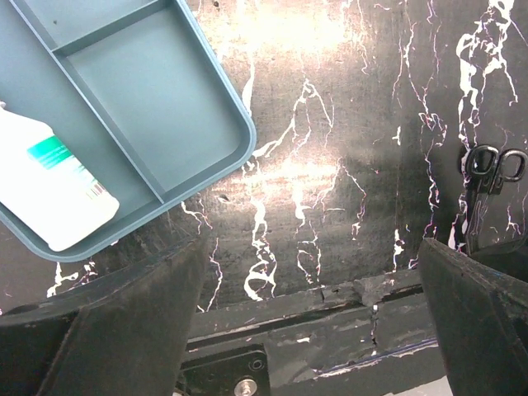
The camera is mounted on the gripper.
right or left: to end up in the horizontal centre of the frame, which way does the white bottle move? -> Right.
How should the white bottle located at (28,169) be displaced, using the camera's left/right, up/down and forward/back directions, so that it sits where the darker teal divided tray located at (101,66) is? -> Right by 0.018 m, up by 0.068 m, forward by 0.034 m.
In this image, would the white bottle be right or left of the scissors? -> Left.
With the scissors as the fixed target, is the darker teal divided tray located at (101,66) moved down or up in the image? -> Down.
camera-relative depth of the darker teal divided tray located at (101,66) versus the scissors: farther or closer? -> Closer.
